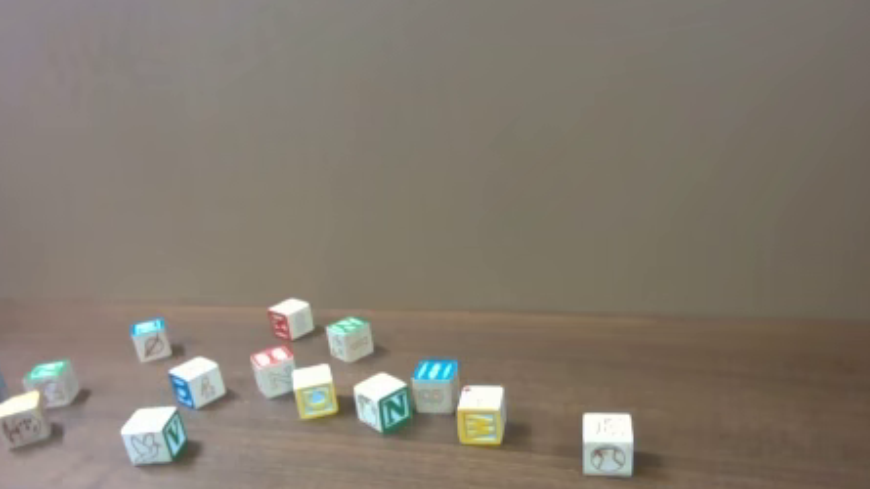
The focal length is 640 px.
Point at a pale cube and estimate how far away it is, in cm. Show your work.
Pixel: (607, 427)
Opposite edges: (608, 413), (608, 474)
Apparent span = 474 - 413 = 61 px
Actual span: about 3.8 cm
Depth = focal length * actual span / apparent span = 640 * 3.8 / 61 = 39.9 cm
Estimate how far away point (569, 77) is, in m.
0.55
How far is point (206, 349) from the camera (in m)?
0.63
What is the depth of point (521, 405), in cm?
48.6
